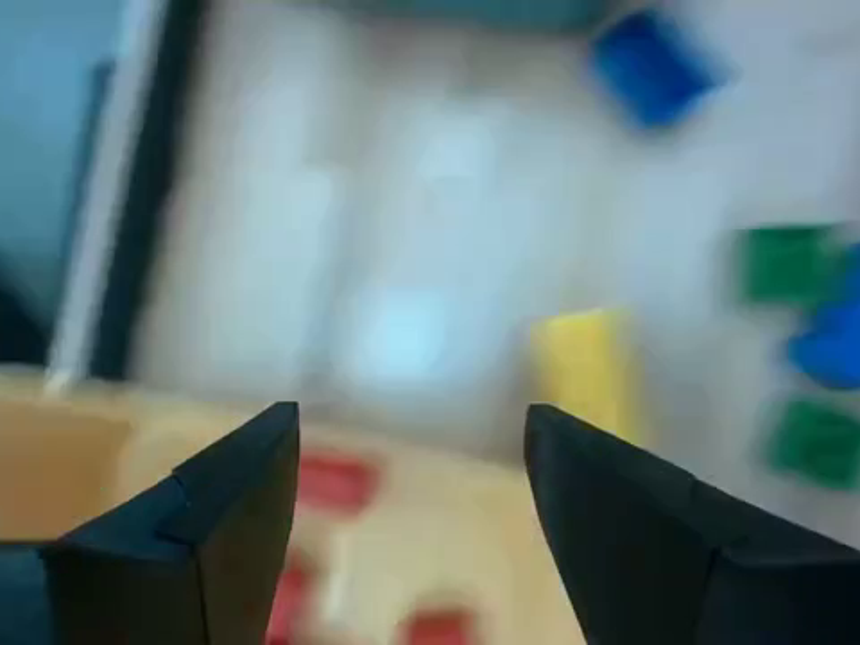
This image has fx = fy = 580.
1. From the camera's view, does the yellow block at (583, 366) add to the count of things on the gripper's left side?
no
2. If a gripper meant to grasp the rightmost of the green block at (826, 439) or the blue block at (654, 74) in the image slipped onto the other one, which did it end up grasping?
the blue block
3. From the camera's view, a person staring at the green block at (826, 439) hears 'look at the yellow block at (583, 366)'. Which way do they turn, left or right?
left
4. If the gripper pushed the blue block at (654, 74) sideways away from itself, which way would the blue block at (654, 74) slide, right or left, from the camera's view?
right
